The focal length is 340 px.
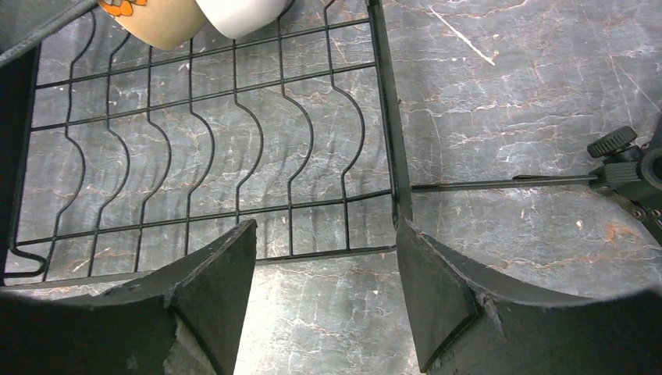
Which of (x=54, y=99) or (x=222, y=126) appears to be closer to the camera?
(x=222, y=126)

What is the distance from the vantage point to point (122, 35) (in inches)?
11.96

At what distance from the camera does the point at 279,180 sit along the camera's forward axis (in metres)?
0.25

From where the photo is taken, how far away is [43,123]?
296mm

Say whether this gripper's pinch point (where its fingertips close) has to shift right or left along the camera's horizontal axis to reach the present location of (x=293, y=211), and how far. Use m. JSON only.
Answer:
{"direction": "left", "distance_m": 0.024}

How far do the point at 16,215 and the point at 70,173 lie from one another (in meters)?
0.05

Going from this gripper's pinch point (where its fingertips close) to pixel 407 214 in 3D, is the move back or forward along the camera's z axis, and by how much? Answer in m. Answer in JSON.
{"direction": "forward", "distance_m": 0.054}

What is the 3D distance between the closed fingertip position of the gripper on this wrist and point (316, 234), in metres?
0.09

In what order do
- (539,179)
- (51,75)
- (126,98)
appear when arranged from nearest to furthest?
(539,179) < (126,98) < (51,75)

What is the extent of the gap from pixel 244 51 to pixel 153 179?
126 millimetres

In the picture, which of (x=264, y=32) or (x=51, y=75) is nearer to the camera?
(x=264, y=32)

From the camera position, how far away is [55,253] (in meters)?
0.26

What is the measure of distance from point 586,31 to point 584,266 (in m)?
0.16

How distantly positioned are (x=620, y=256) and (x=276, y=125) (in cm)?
23.9

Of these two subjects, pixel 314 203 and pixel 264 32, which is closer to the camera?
pixel 314 203

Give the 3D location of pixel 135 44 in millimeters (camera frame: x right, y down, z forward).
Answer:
(-173, -129, 298)

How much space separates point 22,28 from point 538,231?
0.31 meters

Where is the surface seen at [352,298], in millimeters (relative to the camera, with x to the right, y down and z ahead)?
(15, 71, 220)

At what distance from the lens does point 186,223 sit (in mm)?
251

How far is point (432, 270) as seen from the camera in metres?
0.10

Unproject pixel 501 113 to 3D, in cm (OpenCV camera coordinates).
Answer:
(11.9, -5.2, 23.1)

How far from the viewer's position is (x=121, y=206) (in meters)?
0.26

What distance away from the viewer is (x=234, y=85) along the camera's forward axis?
0.27 metres

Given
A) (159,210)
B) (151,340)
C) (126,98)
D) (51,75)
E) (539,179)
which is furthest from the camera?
(51,75)

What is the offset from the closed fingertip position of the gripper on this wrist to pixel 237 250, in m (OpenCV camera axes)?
(-0.030, 0.005, -0.033)

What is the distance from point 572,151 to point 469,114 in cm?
6.9

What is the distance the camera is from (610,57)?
0.23 meters
